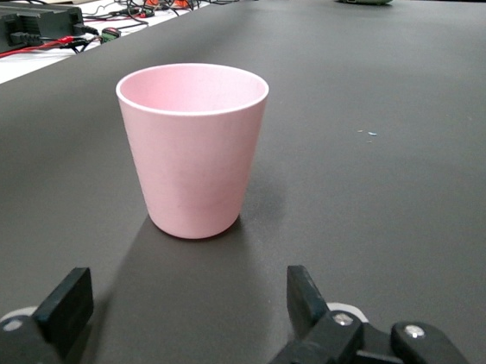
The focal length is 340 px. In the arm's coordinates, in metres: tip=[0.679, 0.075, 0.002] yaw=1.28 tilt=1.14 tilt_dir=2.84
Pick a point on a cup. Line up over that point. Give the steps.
Cup: at (193, 150)
Spot straight below the gripper: (191, 289)
Error right in the image ≈ 0.002 m
Error up in the image ≈ 0.020 m
Image right, in the arm's axes = (cos(yaw), sin(yaw)) = (cos(1.28), sin(1.28)) = (0.287, 0.958)
Image up, in the arm's axes = (-sin(yaw), cos(yaw)) = (-0.958, 0.287)
Move = error right × image right + error up × image up = 0.002 × (0.287, 0.958) + 0.020 × (-0.958, 0.287) = (-0.019, 0.008) m
New position = tip + move = (0.679, 0.075) + (-0.019, 0.008) = (0.660, 0.083) m
Distance to move = √((-0.019)² + 0.008²) = 0.021 m
Lined up already (within 0.02 m)? 0.021 ≥ 0.02, so no
